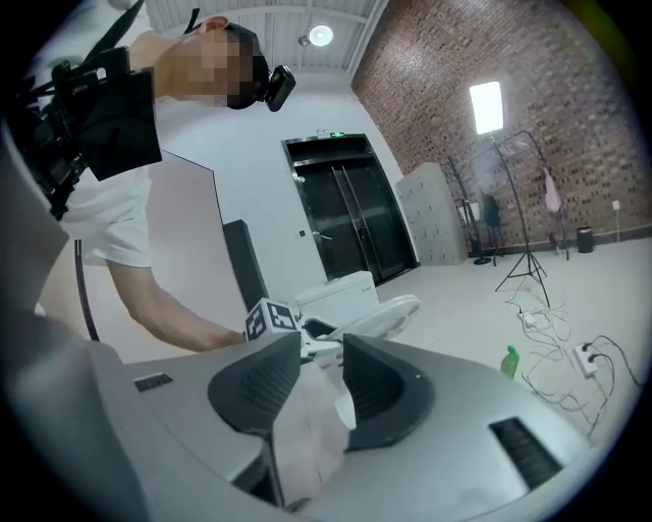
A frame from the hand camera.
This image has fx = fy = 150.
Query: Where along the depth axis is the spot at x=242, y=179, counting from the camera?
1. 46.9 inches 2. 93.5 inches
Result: 2. 93.5 inches
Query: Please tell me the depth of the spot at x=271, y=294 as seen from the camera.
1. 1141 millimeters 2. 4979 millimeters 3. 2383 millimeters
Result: 3. 2383 millimeters
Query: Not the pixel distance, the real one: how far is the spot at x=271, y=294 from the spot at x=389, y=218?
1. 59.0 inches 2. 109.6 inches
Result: 2. 109.6 inches
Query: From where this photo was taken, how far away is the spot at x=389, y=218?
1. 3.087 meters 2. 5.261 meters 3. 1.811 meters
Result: 1. 3.087 meters
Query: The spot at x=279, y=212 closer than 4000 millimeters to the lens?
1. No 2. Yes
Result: 2. Yes
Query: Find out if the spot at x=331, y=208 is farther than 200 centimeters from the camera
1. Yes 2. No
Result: 1. Yes
